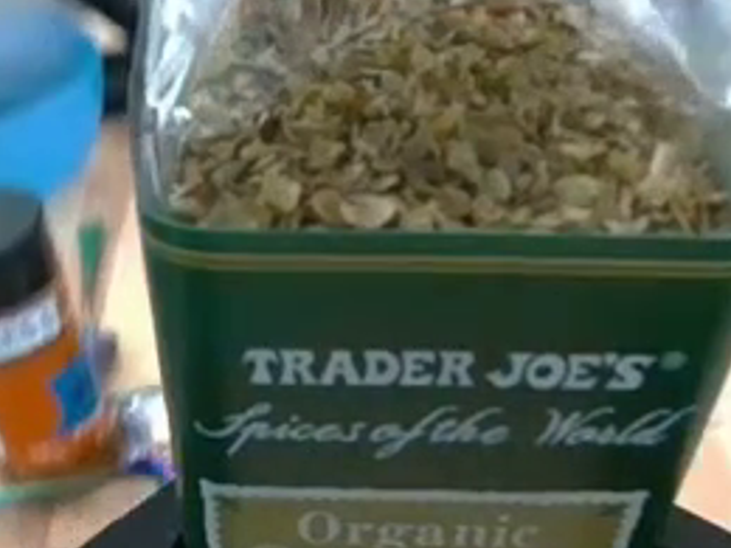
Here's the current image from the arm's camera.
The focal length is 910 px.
**Could you check which is nearer to the camera, the spot at (667, 451) or the spot at (147, 515)? Reply in plain English.**
The spot at (667, 451), I think.

**how far is the spot at (147, 515) from the spot at (695, 335) in real life
[centimetres] Round it. Reply in plain English.**
roughly 6 cm

**Verify: the spot at (66, 453) has smaller depth from the camera than the spot at (695, 335).**
no

**What's the depth to the spot at (127, 445)? [centimetres] Round it. Reply in plain English.**
Roughly 32 cm.

**Which has more distance from the camera: the spot at (687, 161) or the spot at (4, 82)? Reply in plain English.**
The spot at (4, 82) lies farther out.

